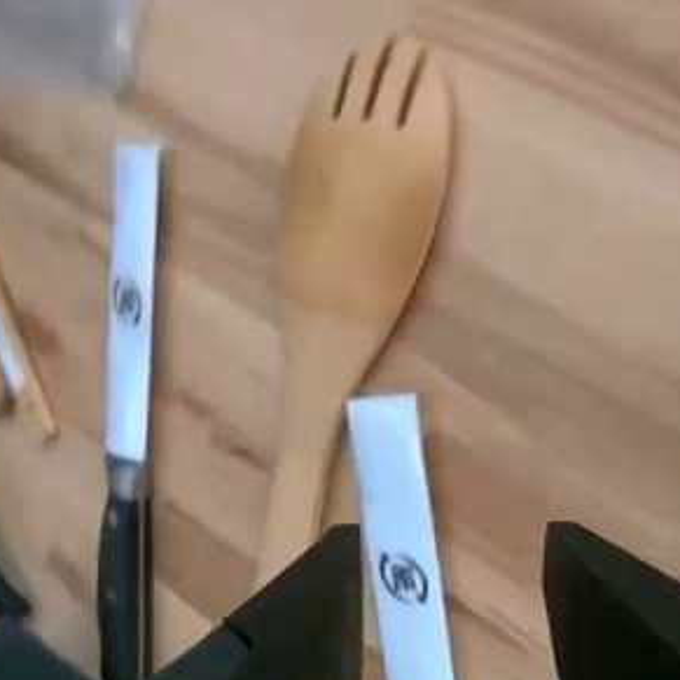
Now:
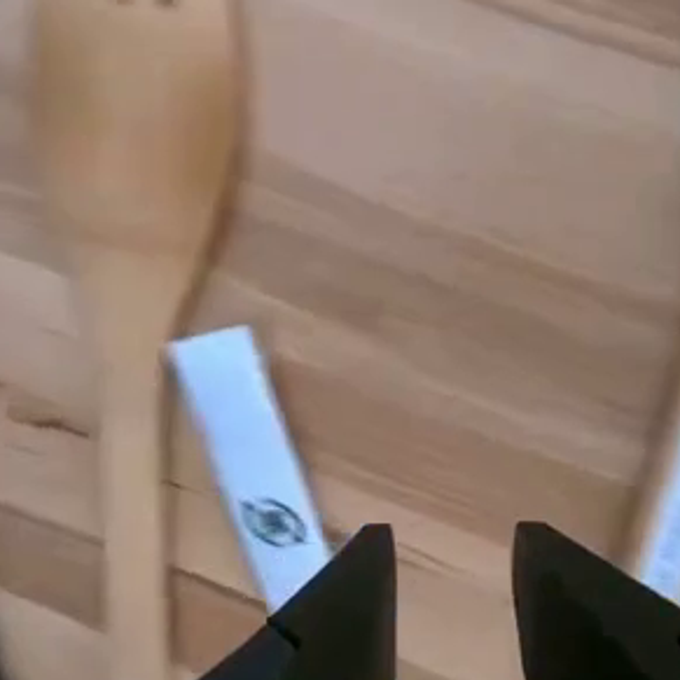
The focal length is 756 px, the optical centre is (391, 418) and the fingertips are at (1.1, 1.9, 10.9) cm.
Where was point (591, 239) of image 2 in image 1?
out of view
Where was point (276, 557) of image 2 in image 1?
[399, 611]
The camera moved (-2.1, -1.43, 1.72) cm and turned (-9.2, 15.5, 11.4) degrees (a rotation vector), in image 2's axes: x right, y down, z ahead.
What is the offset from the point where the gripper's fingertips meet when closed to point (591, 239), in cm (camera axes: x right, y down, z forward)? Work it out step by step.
Same point in image 1: out of view, so can't triangulate
Estimated depth ≈ 18.5 cm
Right of the camera = (x - centre x) · depth / focal length = (591 - 391) · 18.5 / 756 = 4.9 cm
Down from the camera = (y - centre y) · depth / focal length = (239 - 418) · 18.5 / 756 = -4.4 cm
Offset = (right, down, depth) - fingertips = (4.9, -4.4, 18.5) - (1.1, 1.9, 10.9) = (3.8, -6.3, 7.6) cm
If I closed now, would that point be between the fingertips? no
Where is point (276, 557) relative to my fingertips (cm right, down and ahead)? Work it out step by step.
Same point in image 1: (399, 611)
Lens distortion: small
Corrected for the turn = (399, 611) rotated by (9.2, -15.5, -11.4) degrees = (220, 504)
Disparity in x = 220 - 276 = -56 px
Pixels from centre = 220 - 391 = -171 px
Depth = (focal length · move right - pixels from centre · move ahead) / disparity = (756 · (-2.1) - (-171) · 1.72) / (-56) = (-1587.6 - (-294.12)) / (-56) = -1293.48 / (-56) = 23.1 cm
Right of the camera = (x - centre x) · depth / focal length = (276 - 391) · 23.1 / 756 = -3.5 cm
Down from the camera = (y - centre y) · depth / focal length = (557 - 418) · 23.1 / 756 = 4.2 cm
Offset = (right, down, depth) - fingertips = (-3.5, 4.2, 23.1) - (1.1, 1.9, 10.9) = (-4.6, 2.3, 12.2) cm
If I closed now, would that point be between the fingertips? no
